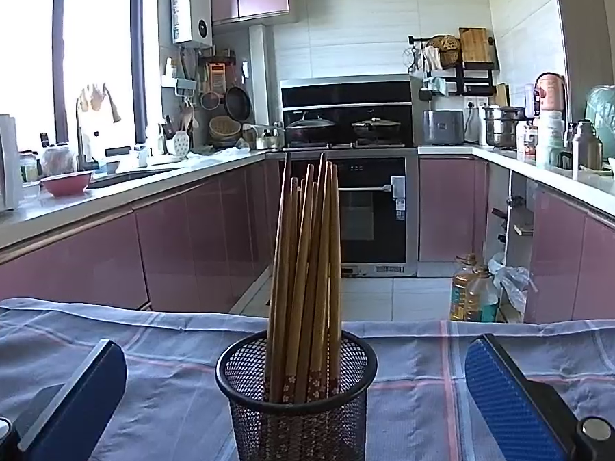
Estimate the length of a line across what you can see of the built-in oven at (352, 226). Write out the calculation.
Physical size ~ 78.1 cm
Opposite edges: (352, 148), (353, 276)
Apparent size = sqrt((353 - 352)**2 + (276 - 148)**2) = 128 px
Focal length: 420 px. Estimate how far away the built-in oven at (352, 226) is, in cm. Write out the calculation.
Distance = focal length * physical size / apparent size = 420 * 78.1 / 128 = 256.3 cm
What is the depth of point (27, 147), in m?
1.516
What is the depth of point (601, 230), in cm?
74.6
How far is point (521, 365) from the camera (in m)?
0.329
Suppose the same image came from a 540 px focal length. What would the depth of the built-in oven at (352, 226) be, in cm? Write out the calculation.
Distance = focal length * physical size / apparent size = 540 * 78.1 / 128 = 329.5 cm
